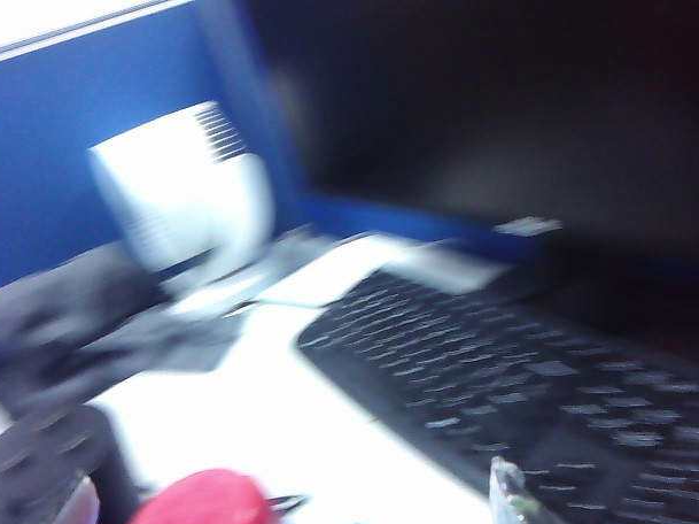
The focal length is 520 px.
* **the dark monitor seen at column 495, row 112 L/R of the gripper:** Right.
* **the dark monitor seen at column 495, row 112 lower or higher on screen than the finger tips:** Higher.
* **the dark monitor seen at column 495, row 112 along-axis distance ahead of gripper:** 0.276 m.
